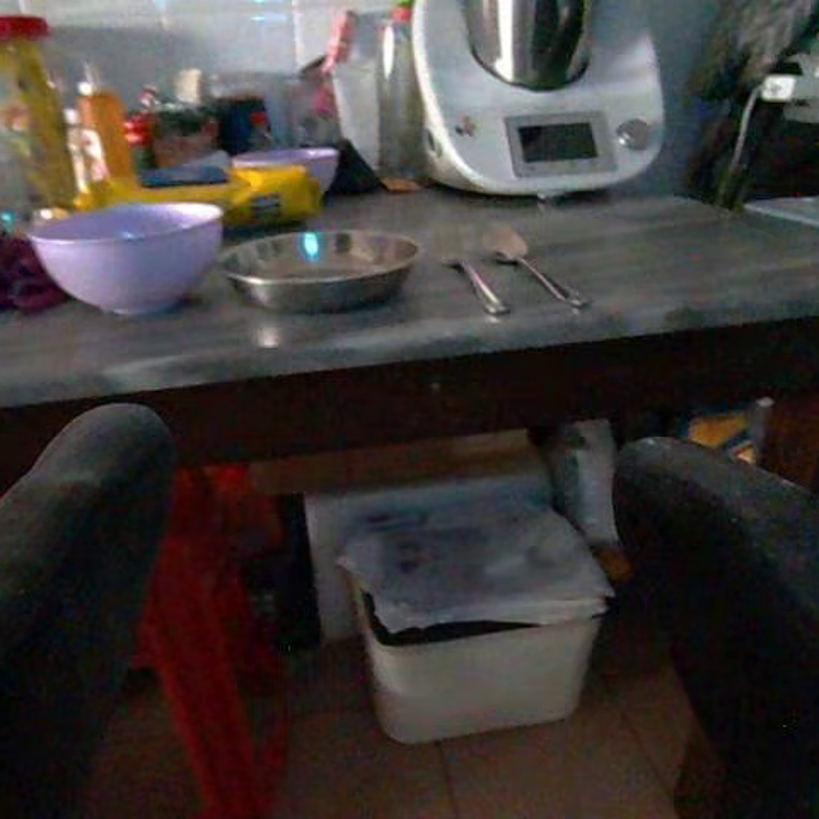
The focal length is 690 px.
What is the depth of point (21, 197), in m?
0.925
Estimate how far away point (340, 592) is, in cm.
108.2
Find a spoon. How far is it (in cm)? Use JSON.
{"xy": [511, 248], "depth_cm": 58.1}
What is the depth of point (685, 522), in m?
0.083
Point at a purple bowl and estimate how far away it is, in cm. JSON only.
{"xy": [128, 260], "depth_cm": 46.7}
